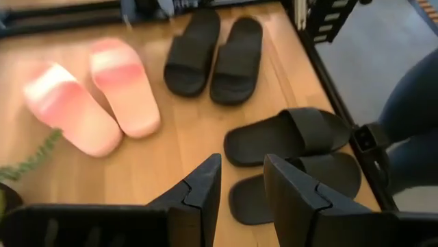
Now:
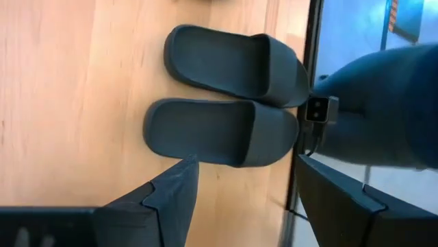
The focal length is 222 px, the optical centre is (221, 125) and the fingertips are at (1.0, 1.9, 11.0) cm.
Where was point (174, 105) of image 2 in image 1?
[246, 183]
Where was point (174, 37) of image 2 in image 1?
[227, 141]
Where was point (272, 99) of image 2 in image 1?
[314, 149]
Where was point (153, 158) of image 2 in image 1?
[247, 230]
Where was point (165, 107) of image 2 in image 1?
[239, 188]
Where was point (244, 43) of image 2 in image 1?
[276, 121]
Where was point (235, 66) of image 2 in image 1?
[276, 139]
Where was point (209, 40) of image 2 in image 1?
[249, 131]
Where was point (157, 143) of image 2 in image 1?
[244, 216]
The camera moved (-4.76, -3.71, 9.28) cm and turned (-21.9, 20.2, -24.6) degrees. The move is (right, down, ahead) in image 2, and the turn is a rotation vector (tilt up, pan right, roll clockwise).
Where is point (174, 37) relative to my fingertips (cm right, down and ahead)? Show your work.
Match in image 1: (227, 141)
Lens distortion: small
Corrected for the turn = (227, 141) rotated by (21.9, -20.2, 24.6) degrees = (157, 37)
Shift in x = 157 - 174 = -17 px
Pixels from centre = 157 - 221 = -64 px
Depth = (focal length * move right - pixels from centre * move ahead) / shift = (222 * (-4.76) - (-64) * 9.28) / (-17) = (-1056.72 - (-593.92)) / (-17) = -462.8 / (-17) = 27.2 cm
Right of the camera = (x - centre x) * depth / focal length = (174 - 221) * 27.2 / 222 = -5.8 cm
Down from the camera = (y - centre y) * depth / focal length = (37 - 125) * 27.2 / 222 = -10.8 cm
Offset = (right, down, depth) - fingertips = (-5.8, -10.8, 27.2) - (1.0, 1.9, 11.0) = (-6.8, -12.7, 16.2) cm
Between the fingers? no
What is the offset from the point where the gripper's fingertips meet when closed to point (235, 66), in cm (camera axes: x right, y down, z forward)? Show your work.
Match in image 1: (276, 139)
Lens distortion: small
Corrected for the turn = (276, 139) rotated by (21.9, -20.2, 24.6) degrees = (206, 60)
Shift in x = 206 - 235 = -29 px
Pixels from centre = 206 - 221 = -15 px
Depth = (focal length * move right - pixels from centre * move ahead) / shift = (222 * (-4.76) - (-15) * 9.28) / (-29) = (-1056.72 - (-139.2)) / (-29) = -917.52 / (-29) = 31.6 cm
Right of the camera = (x - centre x) * depth / focal length = (235 - 221) * 31.6 / 222 = 2.0 cm
Down from the camera = (y - centre y) * depth / focal length = (66 - 125) * 31.6 / 222 = -8.4 cm
Offset = (right, down, depth) - fingertips = (2.0, -8.4, 31.6) - (1.0, 1.9, 11.0) = (1.0, -10.3, 20.6) cm
Between the fingers? no
